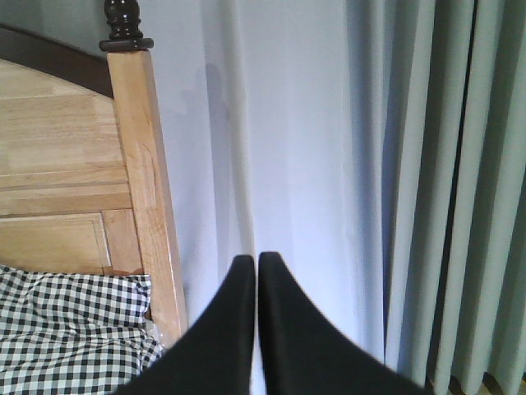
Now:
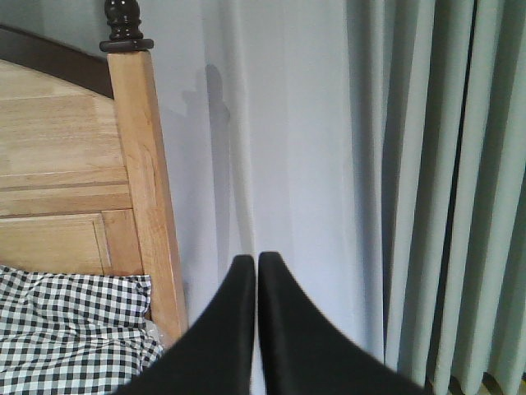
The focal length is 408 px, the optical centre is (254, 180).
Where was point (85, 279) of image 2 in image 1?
[85, 279]
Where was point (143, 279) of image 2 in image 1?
[143, 279]
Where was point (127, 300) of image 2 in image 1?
[127, 300]
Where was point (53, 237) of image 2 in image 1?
[52, 237]
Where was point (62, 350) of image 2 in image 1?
[61, 350]
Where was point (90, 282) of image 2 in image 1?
[90, 282]
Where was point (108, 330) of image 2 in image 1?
[108, 330]
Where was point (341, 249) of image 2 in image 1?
[341, 249]
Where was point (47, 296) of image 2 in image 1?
[47, 296]
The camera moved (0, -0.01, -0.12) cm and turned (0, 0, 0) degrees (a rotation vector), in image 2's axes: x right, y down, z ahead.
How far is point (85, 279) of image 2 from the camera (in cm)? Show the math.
Match in image 1: (85, 279)
Lens distortion: small
Corrected for the turn = (85, 279) rotated by (0, 0, 0) degrees = (85, 279)
Parallax in x = 85 - 85 = 0 px, too small to triangulate
Estimated depth: about 82.7 cm
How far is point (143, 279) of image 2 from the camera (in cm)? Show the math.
Match in image 1: (143, 279)
Lens distortion: small
Corrected for the turn = (143, 279) rotated by (0, 0, 0) degrees = (143, 279)
Parallax in x = 143 - 143 = 0 px, too small to triangulate
Estimated depth: about 83.5 cm
